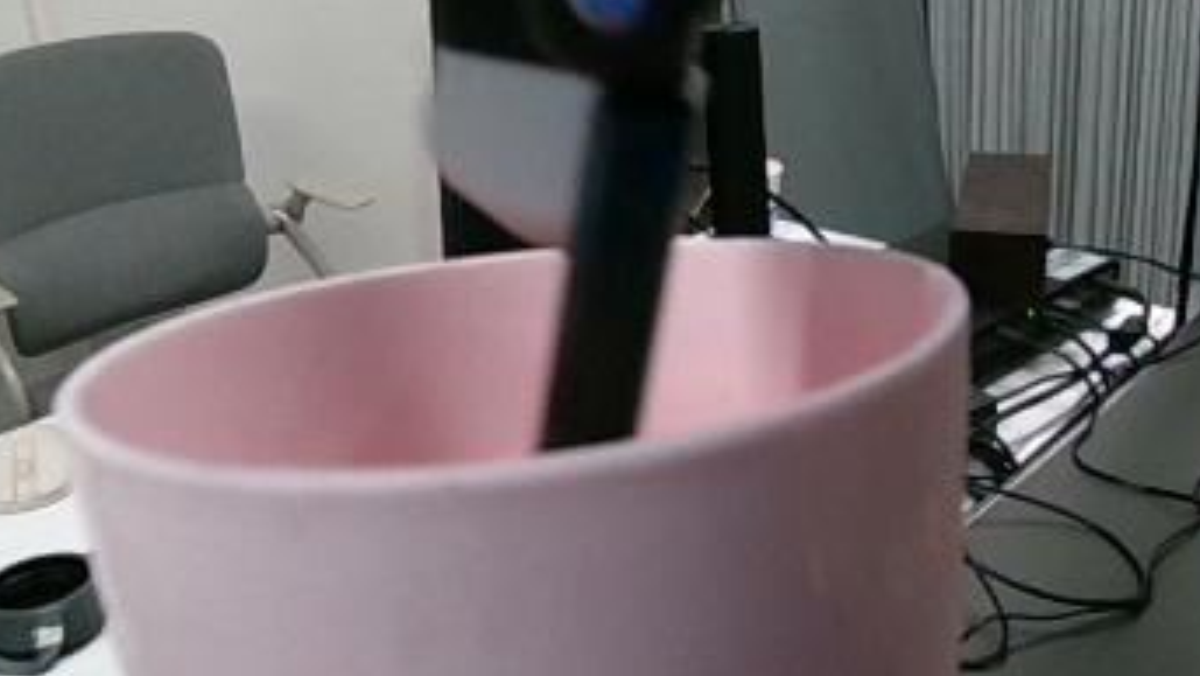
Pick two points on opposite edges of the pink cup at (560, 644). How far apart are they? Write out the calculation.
Actual size ≈ 6.0 cm
Edges: (120, 644), (953, 644)
Size in pixels = 953 - 120 = 833 px
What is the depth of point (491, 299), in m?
0.142
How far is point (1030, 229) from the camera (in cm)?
114.5
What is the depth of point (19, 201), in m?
1.961
